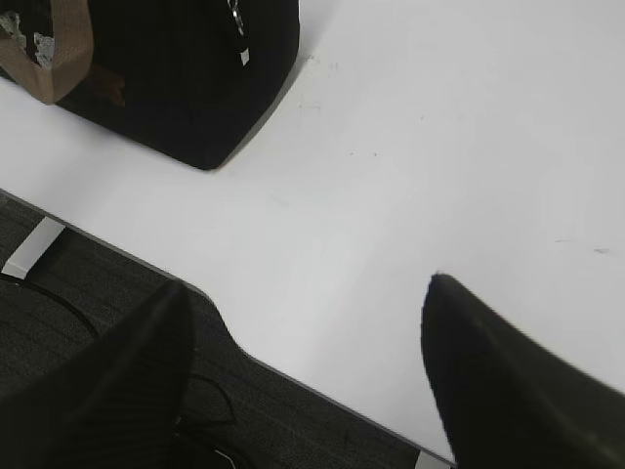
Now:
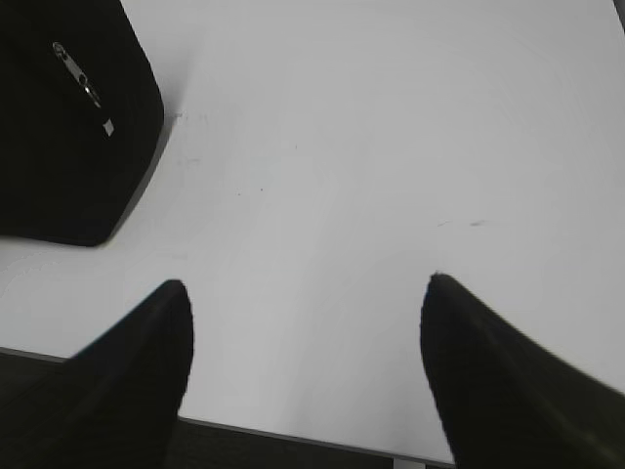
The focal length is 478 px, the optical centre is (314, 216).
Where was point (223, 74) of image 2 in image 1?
[365, 22]
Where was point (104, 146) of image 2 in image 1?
[236, 73]
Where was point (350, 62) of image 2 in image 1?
[505, 34]
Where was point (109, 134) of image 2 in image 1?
[244, 63]
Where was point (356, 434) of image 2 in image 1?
[415, 426]
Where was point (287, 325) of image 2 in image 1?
[370, 297]
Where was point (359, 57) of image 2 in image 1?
[517, 31]
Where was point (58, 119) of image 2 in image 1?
[201, 39]
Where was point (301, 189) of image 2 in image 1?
[417, 161]
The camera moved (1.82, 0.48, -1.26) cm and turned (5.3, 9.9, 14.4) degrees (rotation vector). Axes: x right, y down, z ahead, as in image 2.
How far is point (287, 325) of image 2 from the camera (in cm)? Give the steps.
Match in image 1: (370, 297)
Lens distortion: small
Corrected for the turn = (370, 297) rotated by (-5.3, -9.9, -14.4) degrees = (312, 336)
Parallax in x = 312 - 287 = 25 px
Pixels from centre = 312 - 314 = -2 px
Depth = (focal length * move right - pixels from centre * move ahead) / parallax = (478 * 1.82 - (-2) * (-1.26)) / 25 = (869.96 - 2.52) / 25 = 867.44 / 25 = 34.7 cm
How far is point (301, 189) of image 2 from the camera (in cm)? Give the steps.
Match in image 1: (417, 161)
Lens distortion: small
Corrected for the turn = (417, 161) rotated by (-5.3, -9.9, -14.4) degrees = (322, 193)
Parallax in x = 322 - 301 = 21 px
Pixels from centre = 322 - 314 = 8 px
Depth = (focal length * move right - pixels from centre * move ahead) / parallax = (478 * 1.82 - 8 * (-1.26)) / 21 = (869.96 - (-10.08)) / 21 = 880.04 / 21 = 41.9 cm
